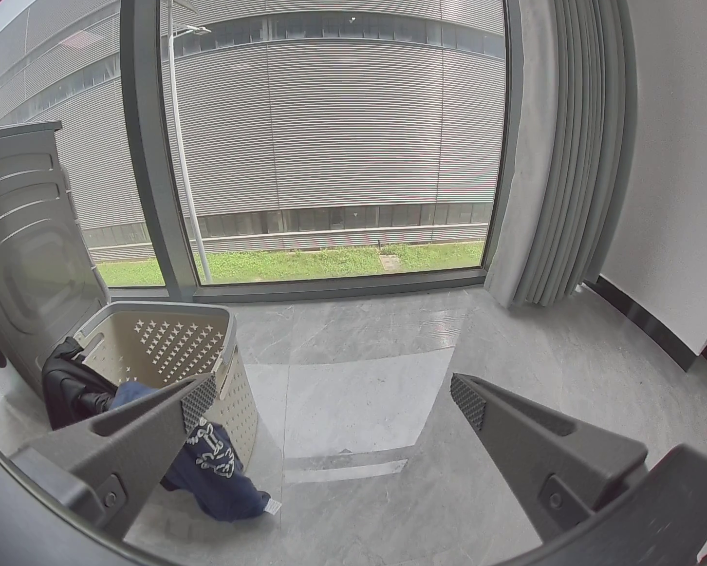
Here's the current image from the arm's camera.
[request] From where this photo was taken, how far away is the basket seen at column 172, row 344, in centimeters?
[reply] 53.9 cm.
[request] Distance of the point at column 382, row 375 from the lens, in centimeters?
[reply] Estimated at 78.8 cm.
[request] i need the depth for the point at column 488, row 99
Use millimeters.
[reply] About 847 mm.
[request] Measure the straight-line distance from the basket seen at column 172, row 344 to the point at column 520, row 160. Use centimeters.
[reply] They're about 126.3 cm apart.
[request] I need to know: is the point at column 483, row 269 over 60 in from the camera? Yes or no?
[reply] No
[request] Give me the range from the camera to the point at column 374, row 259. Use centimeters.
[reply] Roughly 117.4 cm from the viewpoint.
